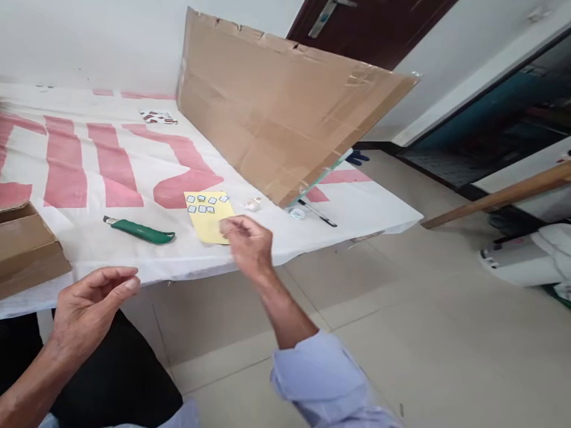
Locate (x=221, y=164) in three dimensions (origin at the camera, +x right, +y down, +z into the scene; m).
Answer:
(-0.190, -0.208, 0.727)

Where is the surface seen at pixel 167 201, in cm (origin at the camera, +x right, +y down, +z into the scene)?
(-27.6, -3.7, 52.7)

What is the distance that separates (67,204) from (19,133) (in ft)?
1.299

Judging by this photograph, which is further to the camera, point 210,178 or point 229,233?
point 210,178

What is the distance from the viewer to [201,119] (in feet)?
2.521

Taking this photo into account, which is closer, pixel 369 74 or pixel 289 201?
pixel 369 74

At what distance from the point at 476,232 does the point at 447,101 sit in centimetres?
140.2

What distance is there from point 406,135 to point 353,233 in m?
2.386

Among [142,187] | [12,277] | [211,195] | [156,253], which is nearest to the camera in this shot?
[12,277]

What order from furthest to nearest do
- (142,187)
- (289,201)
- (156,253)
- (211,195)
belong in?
(289,201), (211,195), (142,187), (156,253)

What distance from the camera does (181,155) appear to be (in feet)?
2.192

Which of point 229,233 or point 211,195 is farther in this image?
point 211,195

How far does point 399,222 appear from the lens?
0.923 m

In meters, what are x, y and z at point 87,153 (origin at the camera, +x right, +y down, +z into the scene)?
(-0.537, -0.224, 0.509)

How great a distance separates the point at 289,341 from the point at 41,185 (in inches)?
24.51

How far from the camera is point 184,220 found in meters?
0.504

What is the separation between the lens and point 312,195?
0.812 meters

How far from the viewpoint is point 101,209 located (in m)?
0.422

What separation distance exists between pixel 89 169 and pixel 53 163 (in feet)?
0.322

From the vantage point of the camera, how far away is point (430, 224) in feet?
6.661

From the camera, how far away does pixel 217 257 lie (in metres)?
0.491

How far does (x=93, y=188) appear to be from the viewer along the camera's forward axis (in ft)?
1.441

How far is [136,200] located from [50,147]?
0.357 meters
